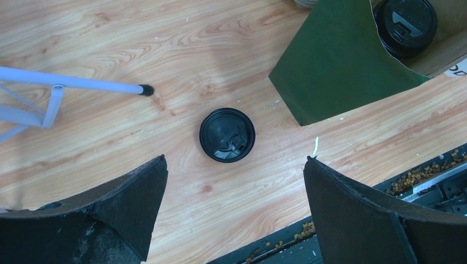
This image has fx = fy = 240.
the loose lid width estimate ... 3.7 inches
